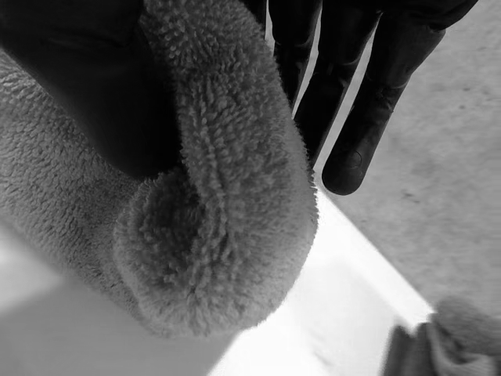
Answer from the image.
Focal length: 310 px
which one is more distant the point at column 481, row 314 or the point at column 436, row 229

the point at column 436, row 229

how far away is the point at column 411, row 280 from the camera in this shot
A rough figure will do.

0.55 m

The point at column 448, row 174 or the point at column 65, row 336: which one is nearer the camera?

the point at column 65, row 336

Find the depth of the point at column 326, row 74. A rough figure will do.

0.13 m

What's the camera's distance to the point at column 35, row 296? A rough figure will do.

0.13 m

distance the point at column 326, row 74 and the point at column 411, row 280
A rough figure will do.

0.55 m

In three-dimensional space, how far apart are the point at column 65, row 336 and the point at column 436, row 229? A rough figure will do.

0.57 m

